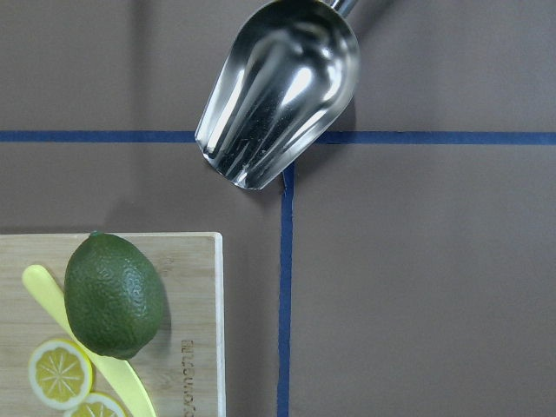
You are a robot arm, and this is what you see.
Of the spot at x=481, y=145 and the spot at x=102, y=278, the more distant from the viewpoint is the spot at x=481, y=145.
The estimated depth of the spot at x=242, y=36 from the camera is 0.30 m.
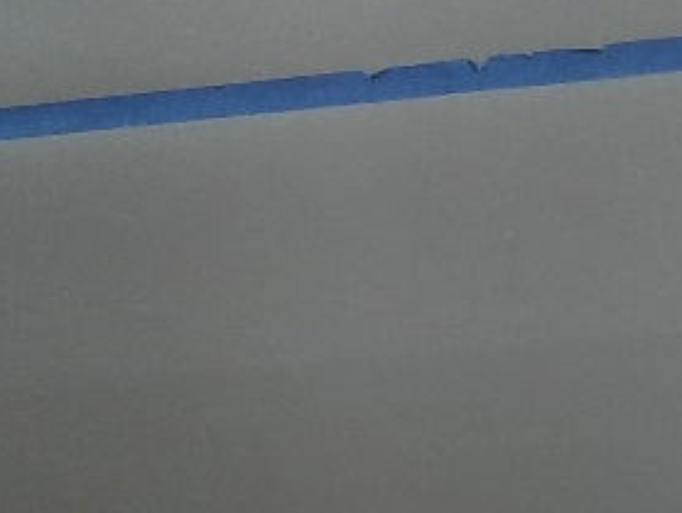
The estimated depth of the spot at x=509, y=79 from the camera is 0.34 m.
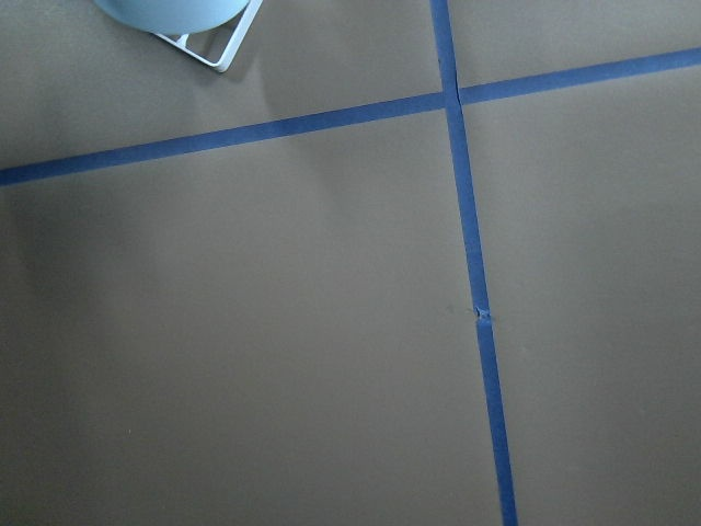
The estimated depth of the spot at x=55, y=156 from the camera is 0.31 m.
